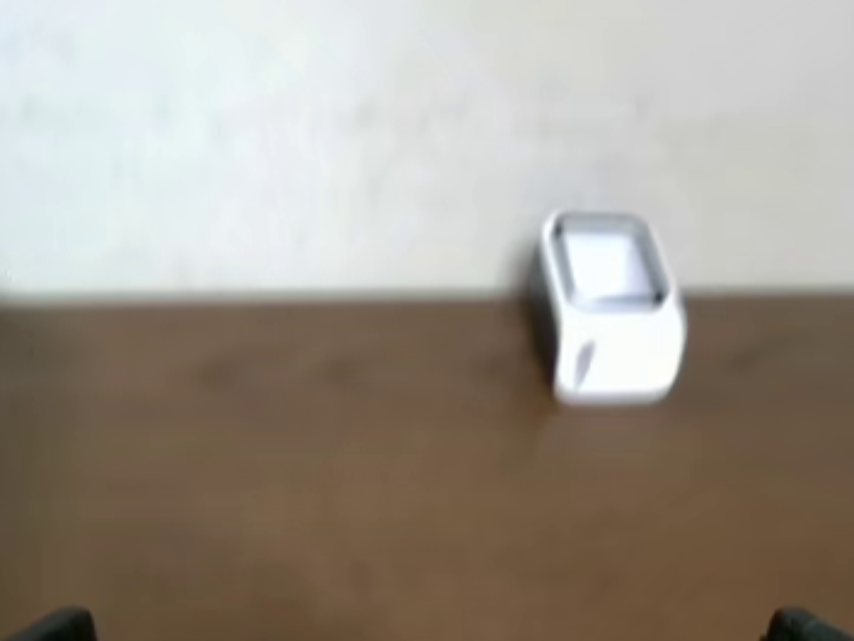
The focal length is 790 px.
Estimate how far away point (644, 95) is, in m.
0.569
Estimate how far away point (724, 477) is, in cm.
49.5
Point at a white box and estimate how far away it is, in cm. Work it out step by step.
Position in the image: (601, 284)
Endpoints: (608, 214), (608, 402)
Apparent size = 402 − 214 = 188 px
Real size ≈ 14.0 cm
Distance from the camera = focal length × real size / apparent size = 790 × 14.0 / 188 = 58.8 cm
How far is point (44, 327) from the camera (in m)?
0.561
